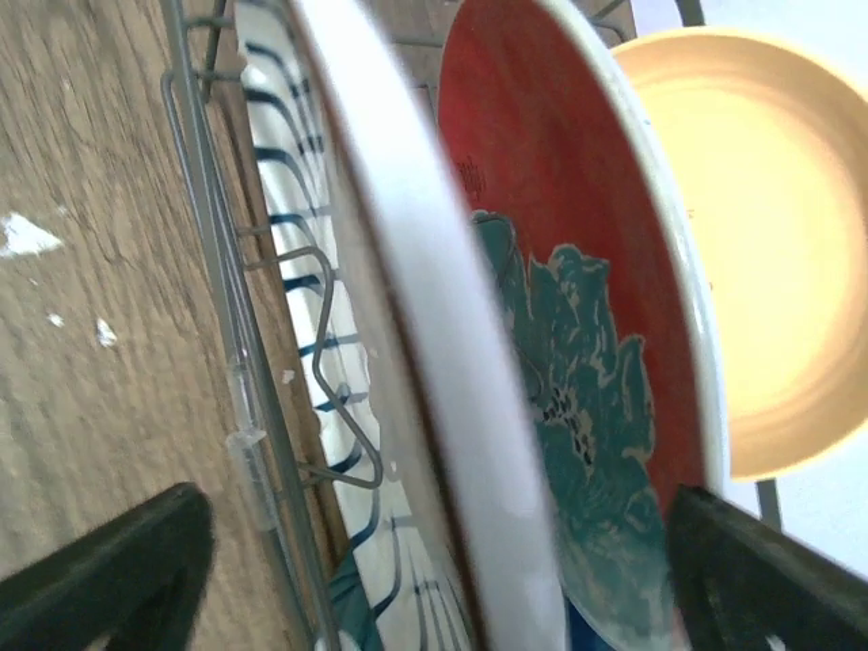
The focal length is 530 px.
<question>Distance the end effector must still advance to draw even with the orange-yellow plate at (760,244) (mm)? Use a full sentence.</question>
<answer>In the gripper's forward direction, the gap from the tips to the orange-yellow plate at (760,244) measures 142 mm.</answer>
<question>lateral delta fingertips to the orange-yellow plate at (760,244)
In mm, please. Use a full sentence.</question>
<answer>Centering the tool tip on the orange-yellow plate at (760,244) calls for a sideways translation of 134 mm right.</answer>
<question>Please report the up or down distance, in the wrist camera image, between the gripper's pointing line and the orange-yellow plate at (760,244). In mm, please. Use a full sentence.</question>
<answer>The up/down move of the end effector in its own frame that lines it up with the orange-yellow plate at (760,244) is 9 mm up.</answer>
